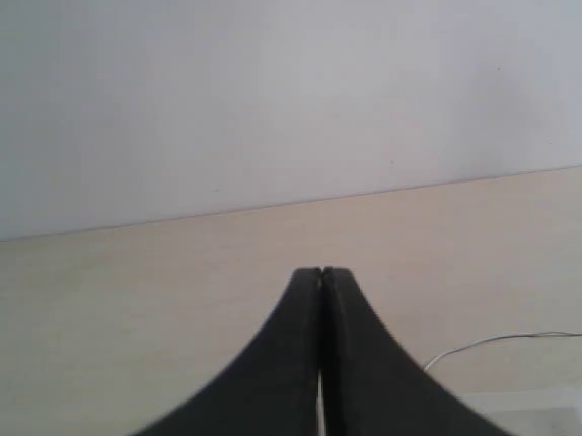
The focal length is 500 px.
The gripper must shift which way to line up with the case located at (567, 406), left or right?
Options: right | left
right
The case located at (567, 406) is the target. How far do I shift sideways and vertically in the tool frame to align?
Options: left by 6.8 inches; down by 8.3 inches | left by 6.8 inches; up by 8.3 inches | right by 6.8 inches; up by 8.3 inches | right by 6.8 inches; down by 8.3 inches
right by 6.8 inches; down by 8.3 inches
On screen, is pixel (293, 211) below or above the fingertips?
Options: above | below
above
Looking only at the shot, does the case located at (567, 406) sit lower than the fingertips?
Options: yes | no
yes
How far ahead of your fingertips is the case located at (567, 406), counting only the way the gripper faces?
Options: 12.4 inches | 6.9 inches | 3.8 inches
6.9 inches
